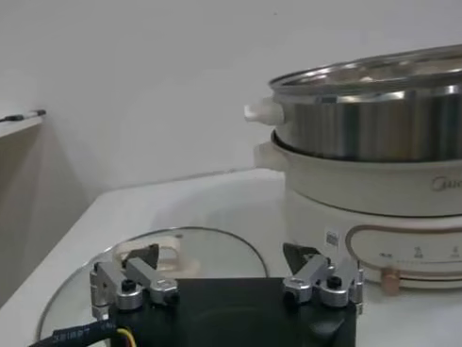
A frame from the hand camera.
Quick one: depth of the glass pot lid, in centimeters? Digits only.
46

